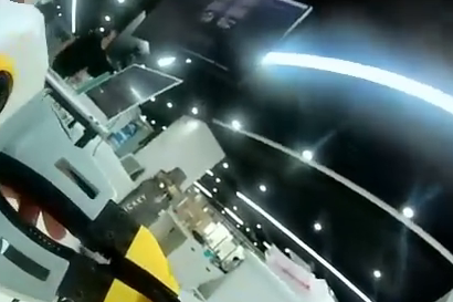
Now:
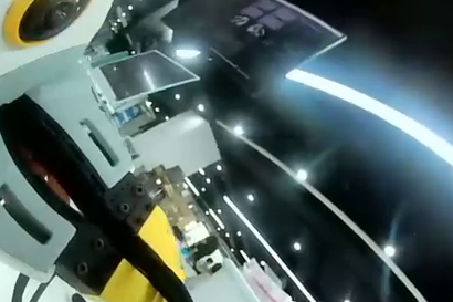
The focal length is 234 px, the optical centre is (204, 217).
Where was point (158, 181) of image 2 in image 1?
[162, 186]
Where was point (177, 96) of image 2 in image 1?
[169, 105]
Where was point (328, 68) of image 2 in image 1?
[306, 43]
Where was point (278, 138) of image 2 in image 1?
[277, 124]
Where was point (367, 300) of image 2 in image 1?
[396, 267]
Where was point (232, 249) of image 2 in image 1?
[255, 243]
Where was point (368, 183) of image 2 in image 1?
[373, 149]
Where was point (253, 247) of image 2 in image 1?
[275, 236]
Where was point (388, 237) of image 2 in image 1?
[405, 200]
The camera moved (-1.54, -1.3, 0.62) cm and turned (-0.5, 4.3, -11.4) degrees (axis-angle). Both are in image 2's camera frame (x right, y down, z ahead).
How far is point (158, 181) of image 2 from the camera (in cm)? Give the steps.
In image 1: (162, 186)
Lens distortion: small
With the camera's turn undone = (162, 186) rotated by (0.5, -4.3, 11.4) degrees = (151, 174)
Parallax in x = 151 - 158 = -7 px, too small to triangulate
Depth by eye ~ 38.1 cm
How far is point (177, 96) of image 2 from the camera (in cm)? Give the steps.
In image 1: (169, 105)
Lens distortion: too large to triangulate
Depth by eye ~ 511.8 cm
